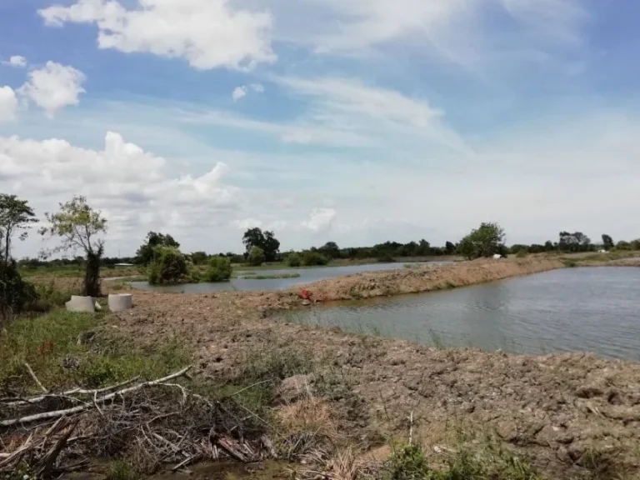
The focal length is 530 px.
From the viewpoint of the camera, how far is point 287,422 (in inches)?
240

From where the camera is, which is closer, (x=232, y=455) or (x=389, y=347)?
(x=232, y=455)

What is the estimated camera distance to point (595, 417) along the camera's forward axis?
541 cm

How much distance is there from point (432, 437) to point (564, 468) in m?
1.23

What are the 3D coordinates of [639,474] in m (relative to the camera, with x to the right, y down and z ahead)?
(2.61, 1.92, 4.36)

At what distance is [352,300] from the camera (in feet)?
82.2

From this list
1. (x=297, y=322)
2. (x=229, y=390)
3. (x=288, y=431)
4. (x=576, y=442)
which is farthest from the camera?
(x=297, y=322)

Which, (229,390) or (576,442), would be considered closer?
(576,442)

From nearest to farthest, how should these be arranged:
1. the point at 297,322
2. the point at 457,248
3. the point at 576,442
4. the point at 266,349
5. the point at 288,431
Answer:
the point at 576,442
the point at 288,431
the point at 266,349
the point at 297,322
the point at 457,248

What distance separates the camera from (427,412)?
6.07m

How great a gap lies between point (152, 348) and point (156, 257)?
35.5 metres

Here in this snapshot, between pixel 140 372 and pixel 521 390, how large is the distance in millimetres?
4913

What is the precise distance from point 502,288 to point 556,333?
1539 cm

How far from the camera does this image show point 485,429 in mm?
5242

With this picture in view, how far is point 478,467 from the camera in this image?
427 centimetres

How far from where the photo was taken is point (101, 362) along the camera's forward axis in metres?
7.55

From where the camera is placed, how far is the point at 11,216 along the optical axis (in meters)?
17.7

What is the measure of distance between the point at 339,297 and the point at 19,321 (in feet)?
49.0

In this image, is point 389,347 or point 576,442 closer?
point 576,442

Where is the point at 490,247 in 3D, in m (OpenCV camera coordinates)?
(19.42, 0.81, 60.91)

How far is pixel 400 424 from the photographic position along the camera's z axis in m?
5.86

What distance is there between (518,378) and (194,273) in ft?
134

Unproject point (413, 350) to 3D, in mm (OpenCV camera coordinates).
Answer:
(1623, 1911, 9250)
